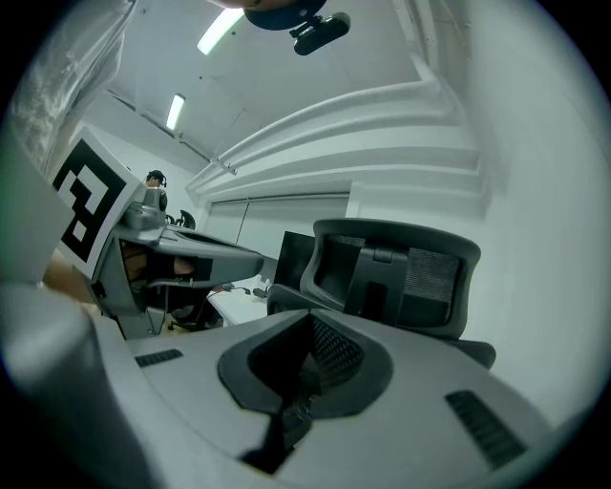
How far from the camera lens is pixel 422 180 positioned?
761mm

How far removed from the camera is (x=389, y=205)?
870mm

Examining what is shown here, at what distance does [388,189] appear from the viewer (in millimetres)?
890

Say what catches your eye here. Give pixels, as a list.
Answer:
- chair [401, 273]

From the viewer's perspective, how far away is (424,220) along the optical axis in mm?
742

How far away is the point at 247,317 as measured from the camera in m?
0.604

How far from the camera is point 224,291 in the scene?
81.0 centimetres
